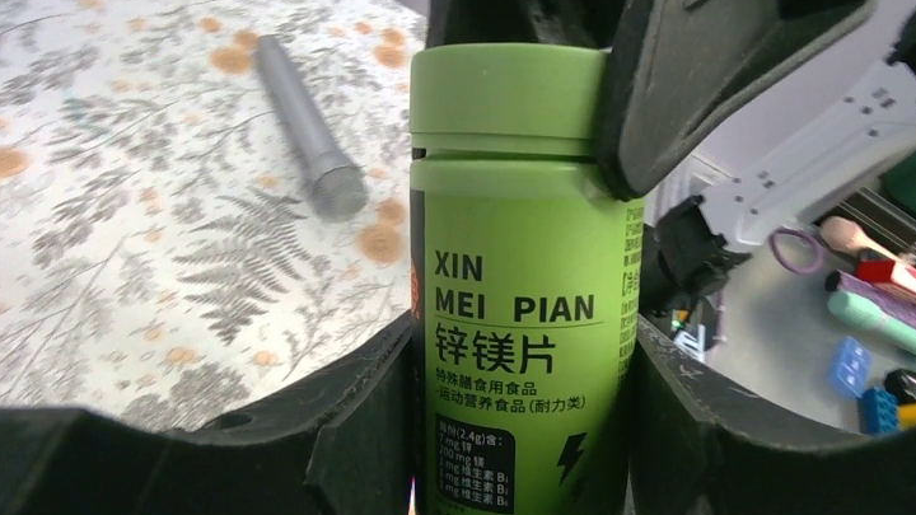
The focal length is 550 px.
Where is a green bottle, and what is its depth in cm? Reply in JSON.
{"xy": [526, 240], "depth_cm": 9.7}
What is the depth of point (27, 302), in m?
0.39
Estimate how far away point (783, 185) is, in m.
0.47
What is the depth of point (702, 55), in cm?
10.2
